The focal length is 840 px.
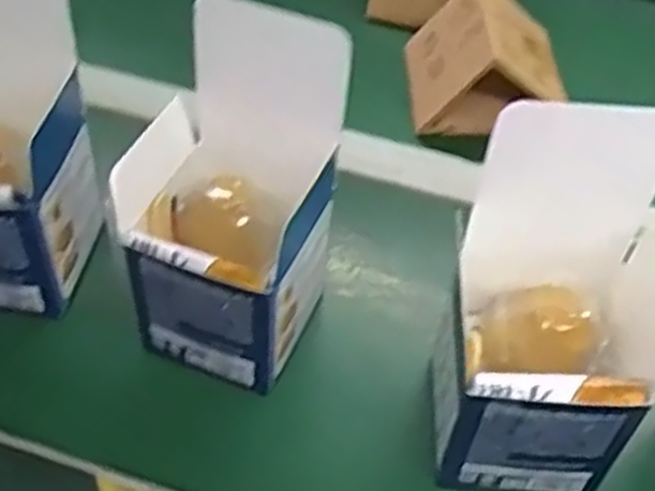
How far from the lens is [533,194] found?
394 millimetres

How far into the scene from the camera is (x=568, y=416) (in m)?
0.379

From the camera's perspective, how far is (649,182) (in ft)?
1.261

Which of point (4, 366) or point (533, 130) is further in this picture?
point (4, 366)

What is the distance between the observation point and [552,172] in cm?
38.4

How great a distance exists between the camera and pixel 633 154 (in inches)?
14.75

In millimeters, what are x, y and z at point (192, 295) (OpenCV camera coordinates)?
(-69, 25, 427)

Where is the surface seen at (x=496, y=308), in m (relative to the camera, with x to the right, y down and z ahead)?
(0.083, 0.031, 0.418)

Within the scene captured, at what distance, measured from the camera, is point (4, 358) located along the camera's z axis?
556 millimetres

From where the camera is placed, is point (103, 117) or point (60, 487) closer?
point (60, 487)

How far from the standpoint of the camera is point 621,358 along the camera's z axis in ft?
1.346

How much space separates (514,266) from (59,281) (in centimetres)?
24.9

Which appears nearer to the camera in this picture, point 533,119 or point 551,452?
point 533,119

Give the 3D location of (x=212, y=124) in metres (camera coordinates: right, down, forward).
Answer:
(-0.063, -0.066, 0.457)

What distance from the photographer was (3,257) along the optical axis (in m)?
0.449

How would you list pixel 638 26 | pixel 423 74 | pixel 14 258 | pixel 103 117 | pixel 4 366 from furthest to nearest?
1. pixel 638 26
2. pixel 423 74
3. pixel 4 366
4. pixel 103 117
5. pixel 14 258

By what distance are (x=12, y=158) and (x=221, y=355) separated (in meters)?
0.162

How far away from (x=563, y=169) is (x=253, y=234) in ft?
0.519

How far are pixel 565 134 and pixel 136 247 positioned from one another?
0.207 m

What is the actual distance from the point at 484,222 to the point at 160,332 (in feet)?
0.605

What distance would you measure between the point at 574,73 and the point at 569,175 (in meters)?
0.405

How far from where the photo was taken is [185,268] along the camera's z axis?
1.348 ft

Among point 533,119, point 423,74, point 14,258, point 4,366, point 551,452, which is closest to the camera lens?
point 533,119
